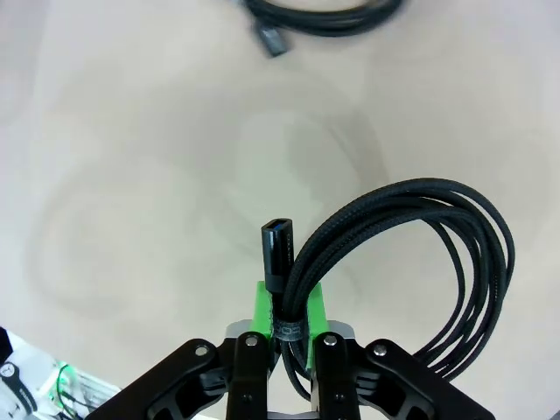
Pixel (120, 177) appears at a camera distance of 0.253 meters.
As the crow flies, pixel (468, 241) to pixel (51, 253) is 0.384 meters.
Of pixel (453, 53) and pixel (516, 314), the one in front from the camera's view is pixel (453, 53).
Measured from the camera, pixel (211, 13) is 0.208 meters away.
